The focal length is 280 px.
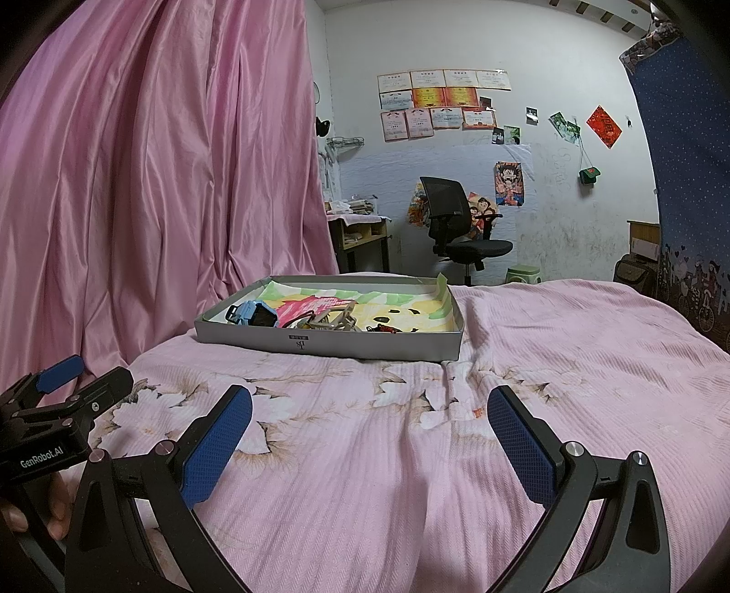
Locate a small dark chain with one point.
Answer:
[386,328]

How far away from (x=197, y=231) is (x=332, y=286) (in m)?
0.437

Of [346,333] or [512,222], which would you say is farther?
[512,222]

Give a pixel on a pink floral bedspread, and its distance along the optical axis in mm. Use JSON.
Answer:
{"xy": [524, 365], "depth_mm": 264}

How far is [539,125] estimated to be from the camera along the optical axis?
161.3 cm

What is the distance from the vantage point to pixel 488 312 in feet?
1.336

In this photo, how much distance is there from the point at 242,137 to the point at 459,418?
1.179 meters

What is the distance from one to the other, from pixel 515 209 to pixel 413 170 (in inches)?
34.62

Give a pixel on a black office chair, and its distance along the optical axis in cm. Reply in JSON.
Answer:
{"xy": [456, 228], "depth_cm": 186.2}

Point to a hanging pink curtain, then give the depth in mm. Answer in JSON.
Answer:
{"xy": [150, 174], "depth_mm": 427}

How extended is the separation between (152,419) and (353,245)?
125.3cm

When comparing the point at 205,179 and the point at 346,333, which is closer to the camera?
the point at 346,333

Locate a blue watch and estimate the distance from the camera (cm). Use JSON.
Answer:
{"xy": [255, 314], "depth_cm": 32.8}

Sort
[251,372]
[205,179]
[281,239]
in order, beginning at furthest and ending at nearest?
[281,239] > [205,179] > [251,372]

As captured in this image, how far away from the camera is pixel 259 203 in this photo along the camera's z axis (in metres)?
1.041

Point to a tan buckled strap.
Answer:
(331, 321)

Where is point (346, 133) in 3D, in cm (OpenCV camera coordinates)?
(-17.6, -149.0, 206.5)

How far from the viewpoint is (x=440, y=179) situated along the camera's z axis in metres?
1.871

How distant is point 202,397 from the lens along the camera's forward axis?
0.191m

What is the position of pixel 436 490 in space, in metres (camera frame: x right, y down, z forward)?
(0.037, 0.098, 0.124)

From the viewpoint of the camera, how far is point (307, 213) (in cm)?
114.0

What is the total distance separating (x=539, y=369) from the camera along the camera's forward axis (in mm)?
251

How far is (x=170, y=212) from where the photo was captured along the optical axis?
20.99 inches
